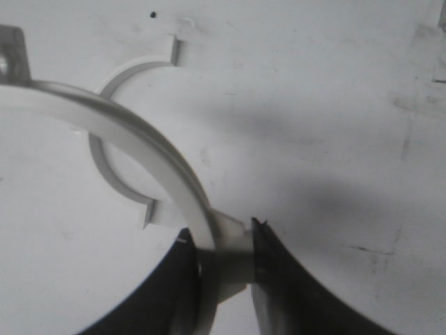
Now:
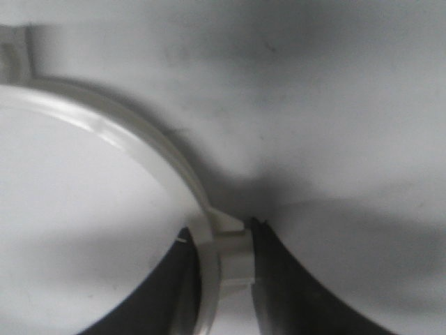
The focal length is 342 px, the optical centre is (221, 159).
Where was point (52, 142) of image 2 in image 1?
[178, 88]
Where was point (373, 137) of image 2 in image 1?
[305, 118]
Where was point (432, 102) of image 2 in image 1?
[331, 109]
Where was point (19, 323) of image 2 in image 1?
[134, 166]
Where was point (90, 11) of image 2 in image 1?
[207, 44]
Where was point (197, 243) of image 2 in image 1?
on the gripper
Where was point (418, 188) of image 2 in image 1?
[321, 145]
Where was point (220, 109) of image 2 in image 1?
[246, 92]
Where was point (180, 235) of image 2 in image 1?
on the gripper
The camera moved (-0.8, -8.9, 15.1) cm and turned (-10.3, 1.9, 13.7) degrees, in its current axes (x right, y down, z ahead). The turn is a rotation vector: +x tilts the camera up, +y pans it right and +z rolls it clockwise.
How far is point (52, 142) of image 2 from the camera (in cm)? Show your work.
In image 1: (178, 88)
Lens distortion: small
Corrected for the turn = (178, 88) rotated by (10.3, -1.9, -13.7) degrees = (140, 35)
Disparity in y = 35 − 142 = -107 px
Pixels from centre = 35 − 159 = -124 px
Depth = (focal length × move down − pixels from centre × move ahead) ÷ disparity = (342 × (-8.9) − (-124) × 15.1) ÷ (-107) = (-3043.8 − (-1872.4)) ÷ (-107) = -1171.4 ÷ (-107) = 10.9 cm
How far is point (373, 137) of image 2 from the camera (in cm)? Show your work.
In image 1: (305, 118)
Lens distortion: small
Corrected for the turn = (305, 118) rotated by (10.3, -1.9, -13.7) degrees = (277, 36)
Disparity in y = 36 − 137 = -101 px
Pixels from centre = 36 − 159 = -123 px
Depth = (focal length × move down − pixels from centre × move ahead) ÷ disparity = (342 × (-8.9) − (-123) × 15.1) ÷ (-101) = (-3043.8 − (-1857.3)) ÷ (-101) = -1186.5 ÷ (-101) = 11.7 cm
